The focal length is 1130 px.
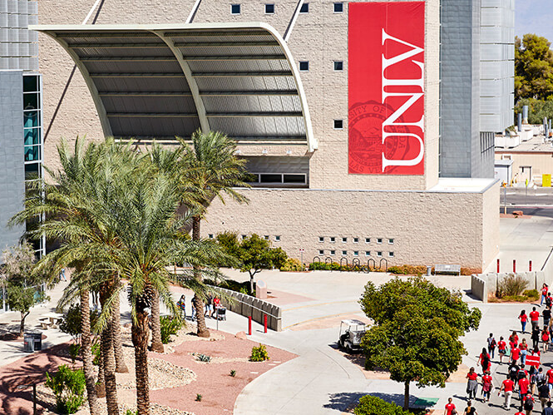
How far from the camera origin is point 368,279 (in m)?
62.9

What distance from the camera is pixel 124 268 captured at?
32459 mm

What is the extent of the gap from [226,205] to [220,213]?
2.02 feet

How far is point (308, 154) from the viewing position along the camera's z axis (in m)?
65.8

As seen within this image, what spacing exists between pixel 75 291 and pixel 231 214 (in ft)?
108

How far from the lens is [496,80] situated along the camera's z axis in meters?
72.4

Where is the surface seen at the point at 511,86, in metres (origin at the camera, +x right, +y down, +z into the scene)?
(16.10, -8.28, 78.64)

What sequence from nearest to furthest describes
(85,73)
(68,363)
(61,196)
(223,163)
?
(61,196) < (68,363) < (223,163) < (85,73)

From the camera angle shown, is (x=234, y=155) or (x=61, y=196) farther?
(x=234, y=155)

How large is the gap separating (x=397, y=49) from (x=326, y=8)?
185 inches

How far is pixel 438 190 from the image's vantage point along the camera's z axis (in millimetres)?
65390

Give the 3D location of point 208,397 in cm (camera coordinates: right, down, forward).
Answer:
(-253, 702, 4199)

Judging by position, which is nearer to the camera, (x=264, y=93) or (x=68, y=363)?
(x=68, y=363)

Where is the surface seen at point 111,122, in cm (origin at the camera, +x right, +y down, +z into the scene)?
(-1023, -525, 6942)

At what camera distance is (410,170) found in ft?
215

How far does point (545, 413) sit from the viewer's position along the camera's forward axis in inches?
1480

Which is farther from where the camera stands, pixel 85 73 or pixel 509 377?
pixel 85 73

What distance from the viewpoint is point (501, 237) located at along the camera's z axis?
7707 cm

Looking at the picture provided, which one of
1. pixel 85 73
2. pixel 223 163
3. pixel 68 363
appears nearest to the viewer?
pixel 68 363

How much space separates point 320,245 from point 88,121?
16.2 m

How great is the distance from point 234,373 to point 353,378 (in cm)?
466

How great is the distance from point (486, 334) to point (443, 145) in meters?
22.9

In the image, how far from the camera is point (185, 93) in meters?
66.9
